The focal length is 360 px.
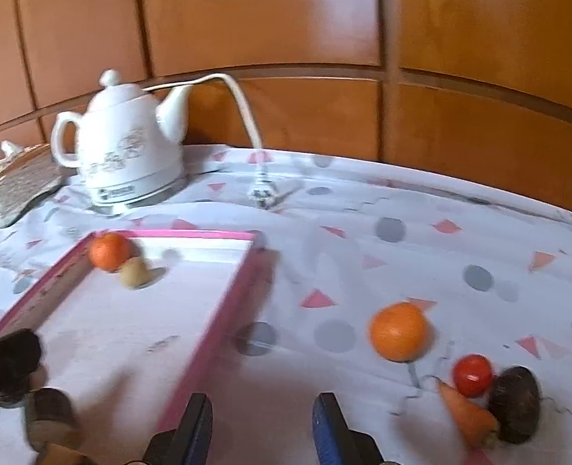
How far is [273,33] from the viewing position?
44.9 centimetres

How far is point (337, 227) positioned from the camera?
358 millimetres

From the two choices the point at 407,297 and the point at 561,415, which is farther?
the point at 407,297

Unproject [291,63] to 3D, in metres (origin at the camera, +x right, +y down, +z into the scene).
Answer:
(0.011, -0.240, 0.468)

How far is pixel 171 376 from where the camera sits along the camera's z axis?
0.21 meters

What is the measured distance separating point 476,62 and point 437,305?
0.32 m

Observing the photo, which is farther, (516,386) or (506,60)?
(506,60)

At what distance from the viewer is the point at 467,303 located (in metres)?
0.28

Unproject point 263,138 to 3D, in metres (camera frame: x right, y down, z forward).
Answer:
(-0.032, -0.145, 0.537)

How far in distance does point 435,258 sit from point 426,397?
15.9 centimetres

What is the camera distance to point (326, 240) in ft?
1.11

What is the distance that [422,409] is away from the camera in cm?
18.9

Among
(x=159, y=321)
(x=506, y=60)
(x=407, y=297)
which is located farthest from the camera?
(x=506, y=60)

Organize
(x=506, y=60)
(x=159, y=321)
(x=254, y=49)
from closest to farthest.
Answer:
(x=159, y=321) → (x=506, y=60) → (x=254, y=49)

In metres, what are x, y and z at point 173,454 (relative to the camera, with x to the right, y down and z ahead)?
(-0.026, 0.049, 0.067)

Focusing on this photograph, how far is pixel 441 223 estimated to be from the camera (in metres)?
0.39

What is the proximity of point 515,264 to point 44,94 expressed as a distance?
912mm

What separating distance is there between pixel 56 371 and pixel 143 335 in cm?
7.4

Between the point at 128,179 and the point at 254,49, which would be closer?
the point at 128,179

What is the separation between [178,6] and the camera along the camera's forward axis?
46.6 cm

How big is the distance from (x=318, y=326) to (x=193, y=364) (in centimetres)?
9.9

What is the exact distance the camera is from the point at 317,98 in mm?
477

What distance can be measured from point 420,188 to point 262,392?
13.70 inches
